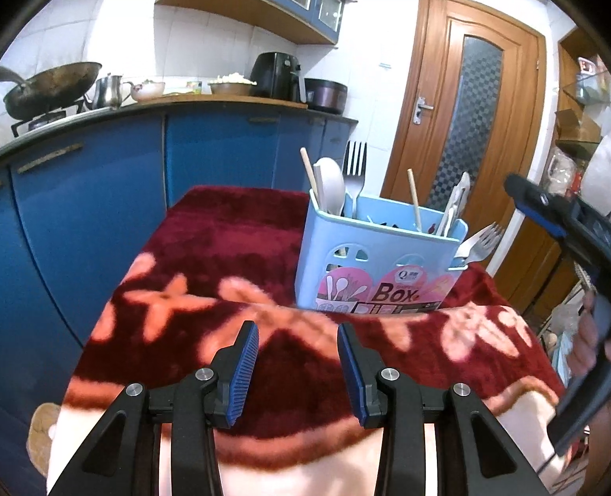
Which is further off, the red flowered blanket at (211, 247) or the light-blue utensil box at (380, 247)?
red flowered blanket
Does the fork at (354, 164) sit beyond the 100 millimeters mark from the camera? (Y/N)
Y
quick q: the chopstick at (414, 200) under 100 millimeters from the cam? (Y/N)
N
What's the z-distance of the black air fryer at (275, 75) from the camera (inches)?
36
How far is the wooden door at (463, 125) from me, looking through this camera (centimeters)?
106
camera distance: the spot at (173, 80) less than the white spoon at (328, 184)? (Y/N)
N
